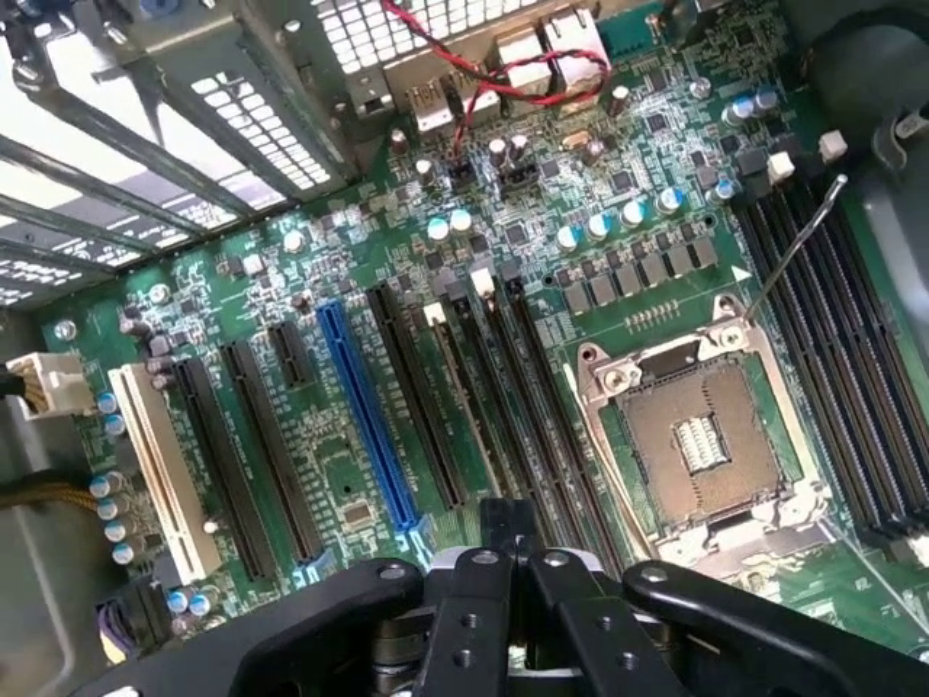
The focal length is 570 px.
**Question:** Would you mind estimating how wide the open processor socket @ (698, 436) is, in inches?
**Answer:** It's about 3.1 in across.

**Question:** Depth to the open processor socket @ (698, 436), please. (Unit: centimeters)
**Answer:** I'd say 22.0 cm.

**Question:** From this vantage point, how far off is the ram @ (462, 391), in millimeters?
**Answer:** The camera is 220 mm from the ram @ (462, 391).

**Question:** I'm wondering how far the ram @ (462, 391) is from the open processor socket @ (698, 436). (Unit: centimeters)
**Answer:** My estimate is 9.3 cm.

